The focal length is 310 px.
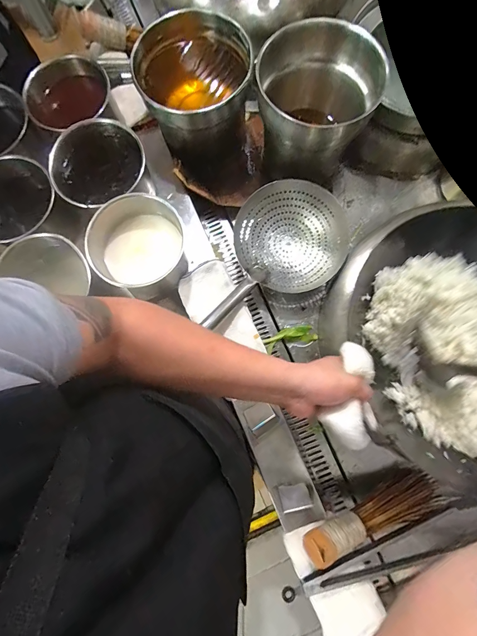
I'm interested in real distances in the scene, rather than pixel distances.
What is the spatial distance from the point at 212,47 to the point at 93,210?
40.2cm

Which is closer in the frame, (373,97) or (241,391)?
(241,391)

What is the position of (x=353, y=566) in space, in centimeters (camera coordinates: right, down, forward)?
(20.4, 44.1, 55.2)

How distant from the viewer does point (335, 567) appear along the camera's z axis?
54.4 cm

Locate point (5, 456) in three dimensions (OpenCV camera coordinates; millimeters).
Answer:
(-114, 67, 152)

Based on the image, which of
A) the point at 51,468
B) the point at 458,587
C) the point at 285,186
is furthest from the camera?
the point at 285,186

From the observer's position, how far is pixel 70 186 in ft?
2.041

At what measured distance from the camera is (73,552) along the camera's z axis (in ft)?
0.510

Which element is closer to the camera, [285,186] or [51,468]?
[51,468]

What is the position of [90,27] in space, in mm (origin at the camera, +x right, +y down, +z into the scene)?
(-343, -674, 722)

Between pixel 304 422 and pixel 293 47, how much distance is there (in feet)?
2.406

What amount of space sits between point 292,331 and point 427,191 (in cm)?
47.7

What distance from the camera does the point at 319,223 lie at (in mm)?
688

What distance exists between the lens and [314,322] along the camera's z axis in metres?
0.709

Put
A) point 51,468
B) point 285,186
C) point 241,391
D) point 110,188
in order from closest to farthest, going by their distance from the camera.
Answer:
point 51,468
point 241,391
point 110,188
point 285,186

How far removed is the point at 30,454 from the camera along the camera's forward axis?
0.534ft

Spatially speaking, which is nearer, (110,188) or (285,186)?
(110,188)

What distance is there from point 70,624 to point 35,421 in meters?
0.094

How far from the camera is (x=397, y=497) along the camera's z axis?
0.592 meters

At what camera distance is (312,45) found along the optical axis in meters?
0.569

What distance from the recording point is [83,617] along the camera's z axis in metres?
0.143

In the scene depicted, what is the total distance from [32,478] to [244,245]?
60.1cm

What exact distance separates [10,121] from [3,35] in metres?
0.217
